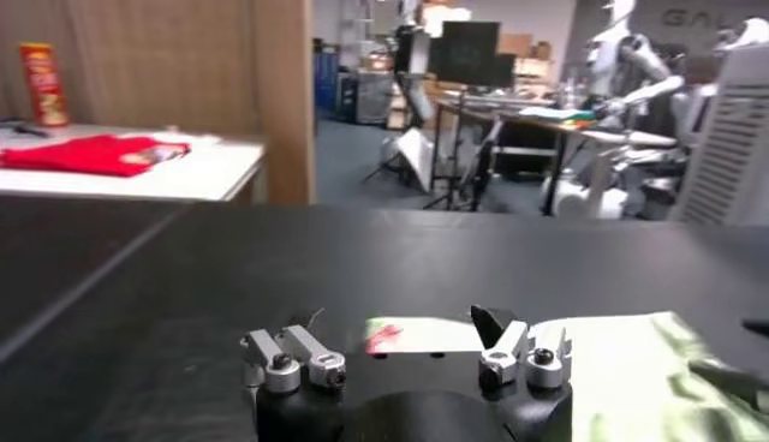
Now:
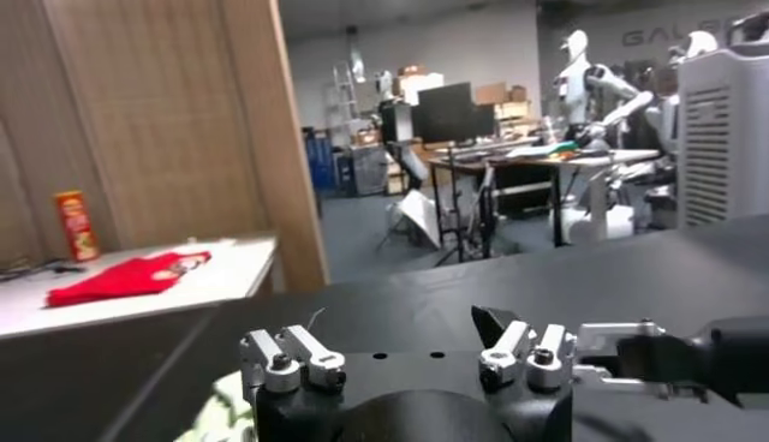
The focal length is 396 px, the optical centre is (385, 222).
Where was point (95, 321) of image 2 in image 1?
[49, 193]
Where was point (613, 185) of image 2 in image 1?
[616, 167]
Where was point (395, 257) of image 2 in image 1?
[382, 192]
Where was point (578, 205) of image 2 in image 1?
[575, 180]
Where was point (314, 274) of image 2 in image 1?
[298, 192]
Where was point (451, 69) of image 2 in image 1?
[479, 8]
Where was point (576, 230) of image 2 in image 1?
[566, 203]
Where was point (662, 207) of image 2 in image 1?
[656, 199]
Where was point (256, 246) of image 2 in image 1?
[242, 150]
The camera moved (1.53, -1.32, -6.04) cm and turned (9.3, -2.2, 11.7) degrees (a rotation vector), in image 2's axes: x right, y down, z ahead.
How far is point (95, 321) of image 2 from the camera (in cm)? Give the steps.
Match in image 1: (49, 193)
Lens distortion: small
With the camera's turn undone = (49, 193) rotated by (-9.3, 2.2, -11.7) degrees = (77, 323)
Shift in x = 77 - 95 = -18 px
Pixels from centre = 77 - 385 = -308 px
Depth = (focal length · move right - pixels from centre · move ahead) / shift = (396 · 1.53 - (-308) · (-6.04)) / (-18) = (605.88 - 1860.32) / (-18) = -1254.44 / (-18) = 69.7 cm
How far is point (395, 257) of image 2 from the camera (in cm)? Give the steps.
Match in image 1: (382, 192)
Lens distortion: small
With the camera's turn undone = (382, 192) rotated by (-9.3, 2.2, -11.7) degrees = (398, 256)
Shift in x = 398 - 395 = 3 px, too small to triangulate
Depth ≈ 334.3 cm
